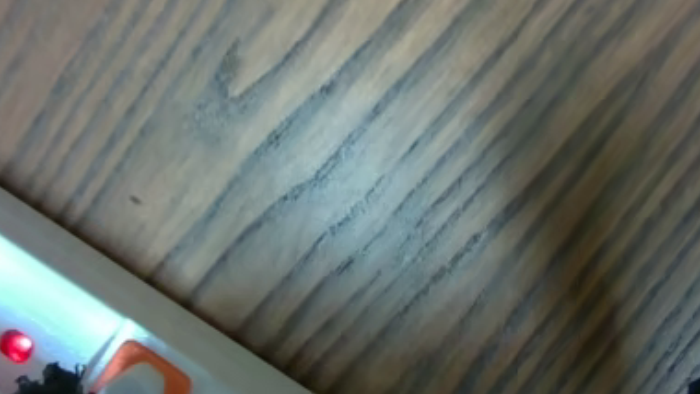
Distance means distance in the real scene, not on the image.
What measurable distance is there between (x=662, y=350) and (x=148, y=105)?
0.117m

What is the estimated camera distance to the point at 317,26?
0.125 metres

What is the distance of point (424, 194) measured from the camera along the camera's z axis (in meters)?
0.121

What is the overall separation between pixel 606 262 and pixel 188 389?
0.082 metres

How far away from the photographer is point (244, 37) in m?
0.128

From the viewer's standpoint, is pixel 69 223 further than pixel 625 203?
Yes

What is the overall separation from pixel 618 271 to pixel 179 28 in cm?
10.4

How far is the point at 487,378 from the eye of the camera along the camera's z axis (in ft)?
0.391

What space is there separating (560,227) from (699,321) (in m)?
0.032

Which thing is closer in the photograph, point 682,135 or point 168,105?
point 682,135

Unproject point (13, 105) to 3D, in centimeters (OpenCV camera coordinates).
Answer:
(-7.5, -2.1, 14.0)

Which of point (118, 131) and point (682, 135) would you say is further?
point (118, 131)

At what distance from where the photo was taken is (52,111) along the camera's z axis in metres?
0.138

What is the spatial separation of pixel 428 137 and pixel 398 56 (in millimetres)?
18

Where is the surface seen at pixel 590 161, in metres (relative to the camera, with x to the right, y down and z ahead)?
(0.047, -0.007, 0.114)

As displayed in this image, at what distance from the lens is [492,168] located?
118mm

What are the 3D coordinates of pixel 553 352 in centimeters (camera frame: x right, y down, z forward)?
(4.1, 3.1, 11.6)

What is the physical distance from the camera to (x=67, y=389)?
95 millimetres

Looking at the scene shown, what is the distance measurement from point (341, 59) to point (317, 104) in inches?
0.41

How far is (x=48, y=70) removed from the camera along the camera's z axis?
0.138m

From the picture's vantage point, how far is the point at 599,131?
0.372 ft
